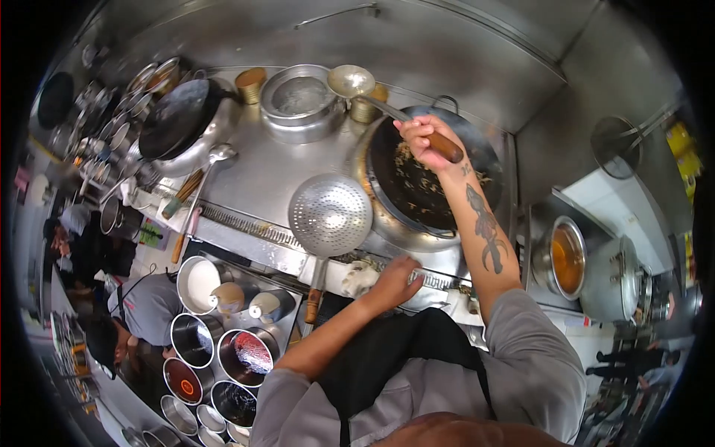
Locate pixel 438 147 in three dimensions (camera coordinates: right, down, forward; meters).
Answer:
(0.119, -0.122, 0.318)

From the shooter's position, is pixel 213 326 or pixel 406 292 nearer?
pixel 406 292

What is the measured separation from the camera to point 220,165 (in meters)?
0.810

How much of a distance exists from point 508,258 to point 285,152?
0.905m

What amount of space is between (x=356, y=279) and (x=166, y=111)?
4.048 feet

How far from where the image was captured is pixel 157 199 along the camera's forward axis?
74.9 centimetres

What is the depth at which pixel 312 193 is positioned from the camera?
0.737 meters

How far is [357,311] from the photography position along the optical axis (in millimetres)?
423

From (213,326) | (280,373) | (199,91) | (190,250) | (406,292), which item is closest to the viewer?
(280,373)

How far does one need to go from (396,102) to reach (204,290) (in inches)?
38.97

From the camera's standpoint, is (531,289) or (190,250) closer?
(531,289)

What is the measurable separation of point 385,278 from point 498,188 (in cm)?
53.1

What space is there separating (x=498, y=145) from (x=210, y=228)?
43.00 inches

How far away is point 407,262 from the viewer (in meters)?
0.479

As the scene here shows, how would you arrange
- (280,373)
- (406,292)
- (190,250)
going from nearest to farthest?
(280,373), (406,292), (190,250)

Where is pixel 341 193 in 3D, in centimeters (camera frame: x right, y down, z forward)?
(-6.2, -11.4, 75.5)

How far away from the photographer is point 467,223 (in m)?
0.354

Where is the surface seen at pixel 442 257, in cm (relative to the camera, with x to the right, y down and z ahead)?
(50.8, 18.6, 133.9)

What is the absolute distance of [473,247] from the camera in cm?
35.4

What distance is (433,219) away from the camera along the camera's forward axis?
2.198 ft

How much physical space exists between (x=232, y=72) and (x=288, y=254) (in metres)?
1.022

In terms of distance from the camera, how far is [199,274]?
0.574 meters

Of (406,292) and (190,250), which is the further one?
(190,250)
